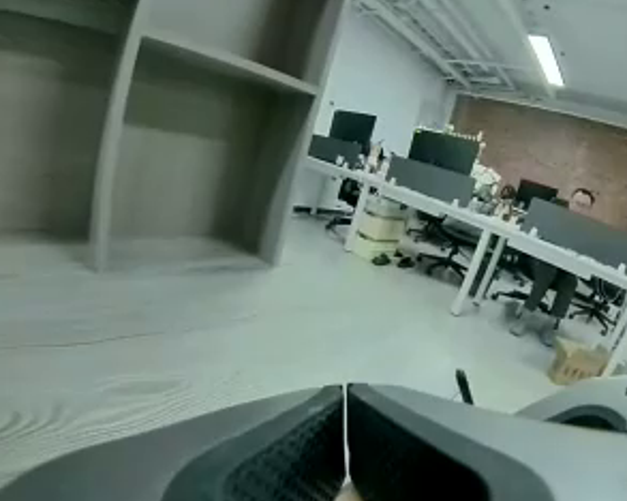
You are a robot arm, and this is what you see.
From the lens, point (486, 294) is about 2.99 m away.
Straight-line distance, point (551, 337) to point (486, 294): 0.85 m.
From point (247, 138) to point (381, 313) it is 1.76 m.
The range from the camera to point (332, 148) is 3.23 m.
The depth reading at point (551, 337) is 2.19 m.
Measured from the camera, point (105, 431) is 0.18 m away.
